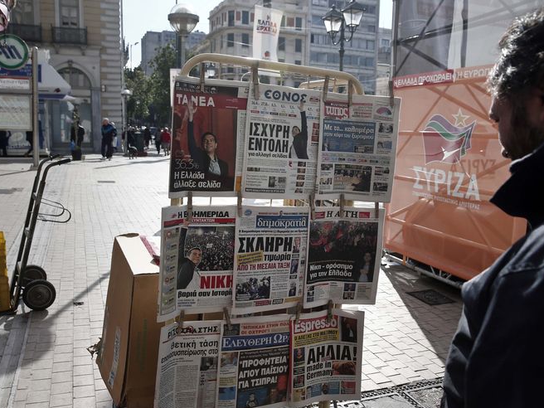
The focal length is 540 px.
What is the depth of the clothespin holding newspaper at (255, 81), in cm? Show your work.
Edges: (254, 64), (255, 99)
Actual size ≈ 16.8 cm
Size in pixels = √((255 − 254)² + (99 − 64)²) = 35 px
Depth = focal length × actual size / size in pixels = 540 × 16.8 / 35 = 259.2 cm
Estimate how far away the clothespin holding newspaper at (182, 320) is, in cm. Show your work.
Edges: (183, 311), (180, 331)
Actual size ≈ 9.8 cm
Size in pixels = √((183 − 180)² + (331 − 311)²) = 20 px
Depth = focal length × actual size / size in pixels = 540 × 9.8 / 20 = 264.6 cm
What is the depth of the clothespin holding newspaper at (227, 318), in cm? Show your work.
Edges: (223, 308), (225, 331)
Actual size ≈ 11.4 cm
Size in pixels = √((225 − 223)² + (331 − 308)²) = 23 px
Depth = focal length × actual size / size in pixels = 540 × 11.4 / 23 = 267.7 cm
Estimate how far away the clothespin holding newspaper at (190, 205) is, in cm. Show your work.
Edges: (189, 191), (189, 222)
Actual size ≈ 14.5 cm
Size in pixels = 222 − 191 = 31 px
Depth = focal length × actual size / size in pixels = 540 × 14.5 / 31 = 252.6 cm
